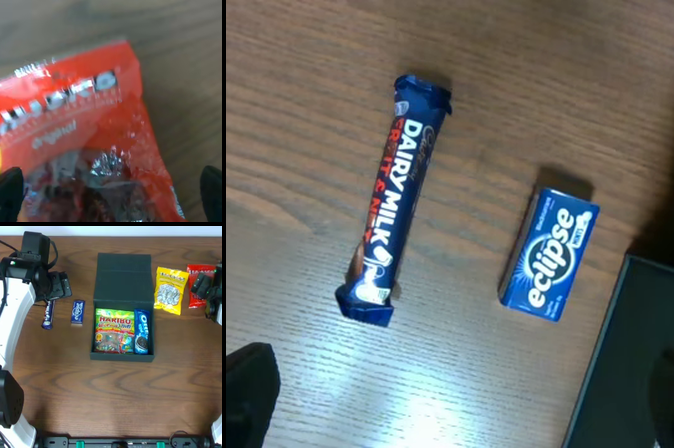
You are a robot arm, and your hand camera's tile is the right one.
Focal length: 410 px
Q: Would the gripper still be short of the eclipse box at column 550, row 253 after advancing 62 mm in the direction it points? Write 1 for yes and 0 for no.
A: 1
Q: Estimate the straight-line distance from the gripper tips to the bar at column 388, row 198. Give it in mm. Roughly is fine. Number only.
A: 148
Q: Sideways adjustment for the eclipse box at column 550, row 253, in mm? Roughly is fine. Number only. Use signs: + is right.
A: +55
